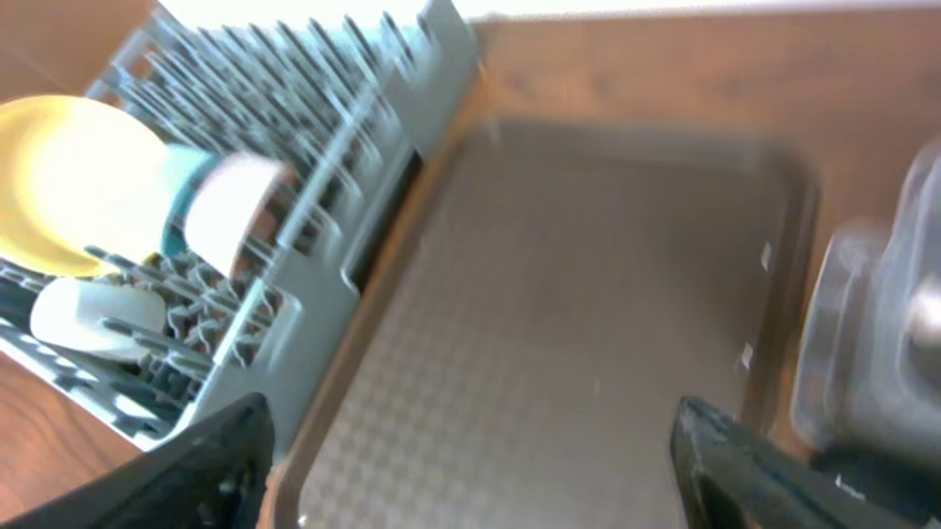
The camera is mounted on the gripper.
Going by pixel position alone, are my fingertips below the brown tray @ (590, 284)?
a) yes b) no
a)
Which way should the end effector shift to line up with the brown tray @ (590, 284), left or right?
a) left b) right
b)
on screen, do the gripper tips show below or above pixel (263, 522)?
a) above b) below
a)
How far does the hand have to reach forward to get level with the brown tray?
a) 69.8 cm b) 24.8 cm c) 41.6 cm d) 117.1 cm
b)
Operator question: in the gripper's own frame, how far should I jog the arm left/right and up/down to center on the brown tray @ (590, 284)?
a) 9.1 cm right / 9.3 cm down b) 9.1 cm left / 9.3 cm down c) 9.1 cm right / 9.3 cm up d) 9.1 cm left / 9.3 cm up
a)
